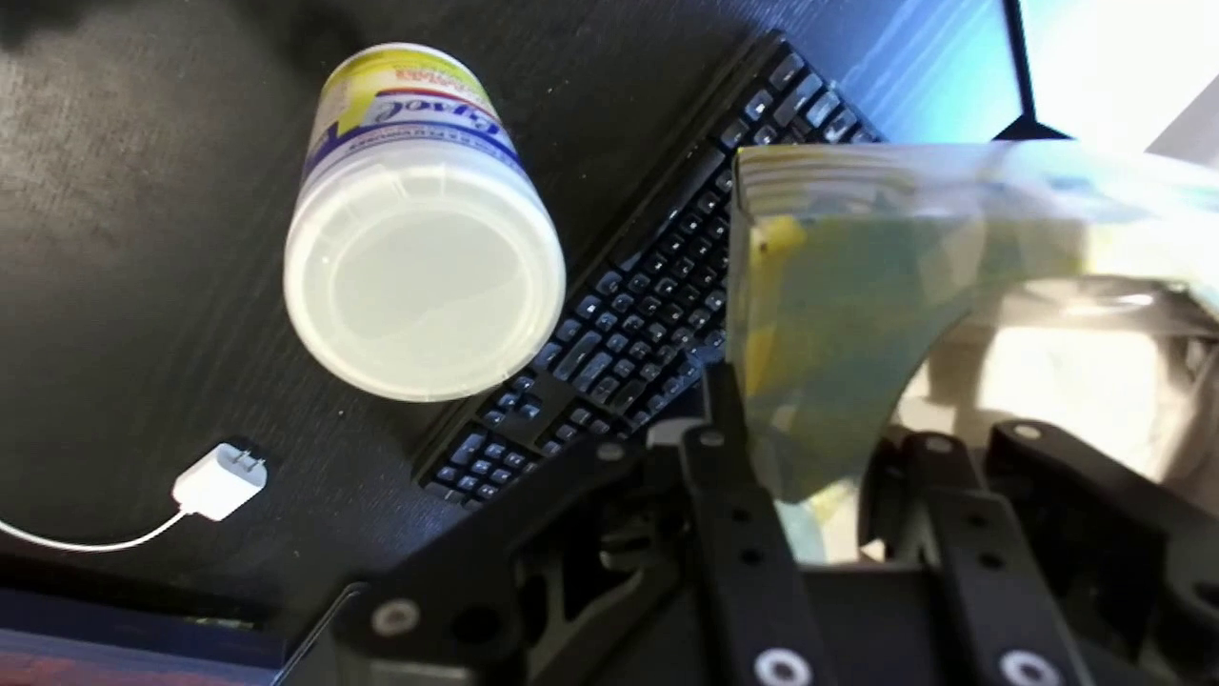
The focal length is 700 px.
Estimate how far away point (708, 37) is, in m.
0.460
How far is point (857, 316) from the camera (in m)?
0.127
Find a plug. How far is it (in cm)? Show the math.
Pixel: (222, 479)
Opposite edges: (201, 458), (238, 506)
Apparent size = √((238 - 201)² + (506 - 458)²) = 61 px
Real size ≈ 4.5 cm
Distance = focal length · real size / apparent size = 700 · 4.5 / 61 = 51.6 cm
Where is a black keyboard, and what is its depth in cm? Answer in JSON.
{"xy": [636, 339], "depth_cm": 53.4}
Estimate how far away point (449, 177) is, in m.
0.238
